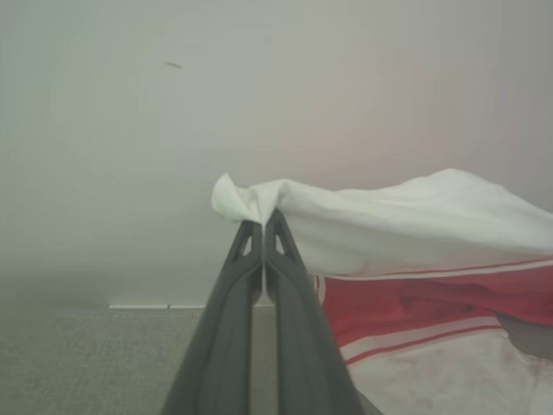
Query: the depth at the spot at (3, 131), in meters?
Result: 0.268 m
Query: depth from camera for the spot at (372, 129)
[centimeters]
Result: 27.2 cm
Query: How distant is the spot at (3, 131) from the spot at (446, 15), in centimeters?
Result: 42.0 cm
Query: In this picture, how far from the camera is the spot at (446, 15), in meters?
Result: 0.214 m
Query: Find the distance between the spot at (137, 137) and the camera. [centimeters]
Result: 28.3 cm
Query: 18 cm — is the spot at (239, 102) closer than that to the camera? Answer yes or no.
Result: no
